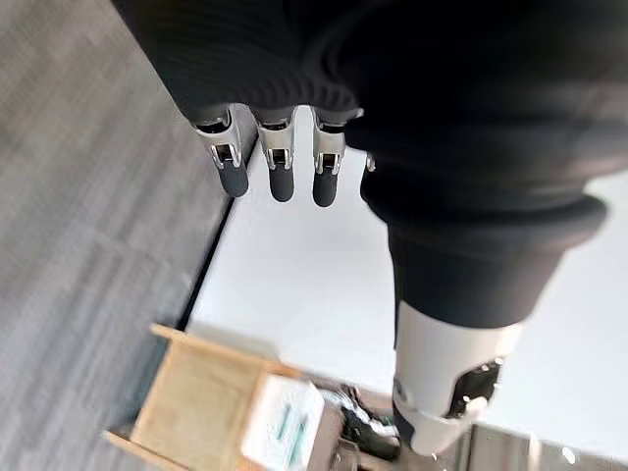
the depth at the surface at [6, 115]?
approximately 20.0 in

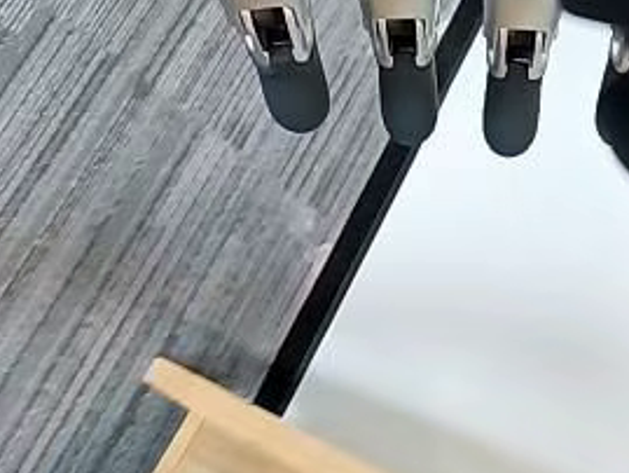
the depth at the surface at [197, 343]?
approximately 25.8 in

